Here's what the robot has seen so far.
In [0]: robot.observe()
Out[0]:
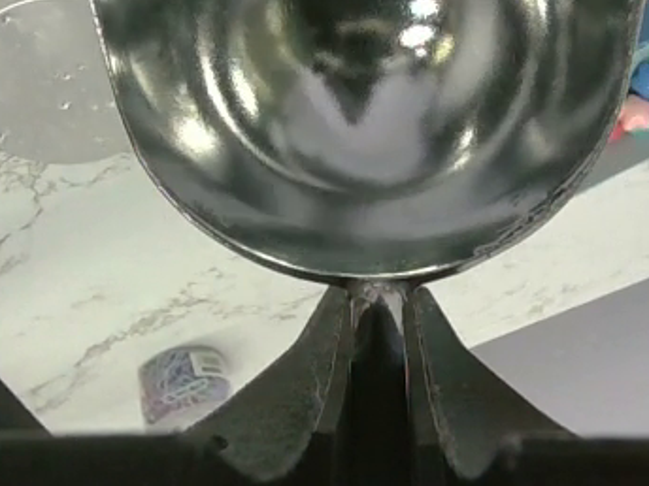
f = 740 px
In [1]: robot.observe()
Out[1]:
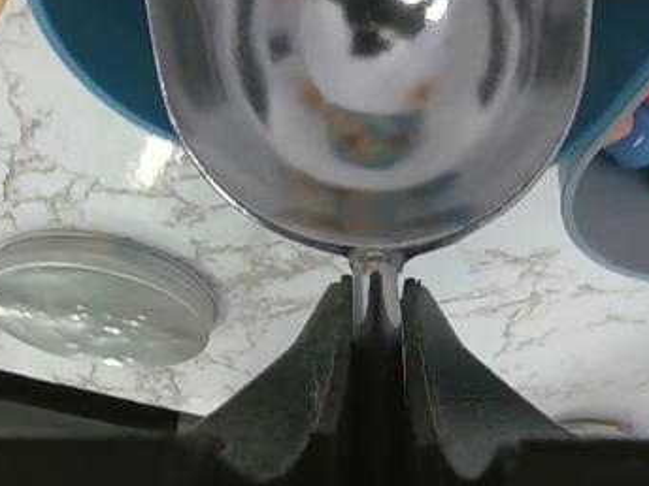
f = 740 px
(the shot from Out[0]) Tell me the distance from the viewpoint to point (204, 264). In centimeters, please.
43.7

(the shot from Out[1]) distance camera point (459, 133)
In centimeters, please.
10.5

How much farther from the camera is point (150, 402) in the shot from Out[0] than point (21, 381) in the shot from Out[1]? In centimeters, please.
9.5

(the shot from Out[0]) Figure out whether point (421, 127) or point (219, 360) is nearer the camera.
point (421, 127)

